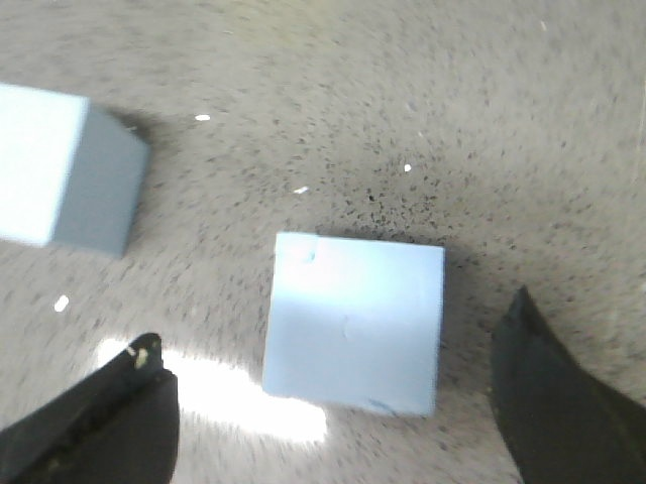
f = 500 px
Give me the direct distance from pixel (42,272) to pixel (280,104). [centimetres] 14.2 centimetres.
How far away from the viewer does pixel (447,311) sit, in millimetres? 234 millimetres.
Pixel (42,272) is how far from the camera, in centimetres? 24.4 centimetres.
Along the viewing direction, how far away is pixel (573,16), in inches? 9.9 inches.
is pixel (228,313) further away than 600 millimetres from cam Nope.
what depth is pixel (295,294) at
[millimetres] 177 millimetres.
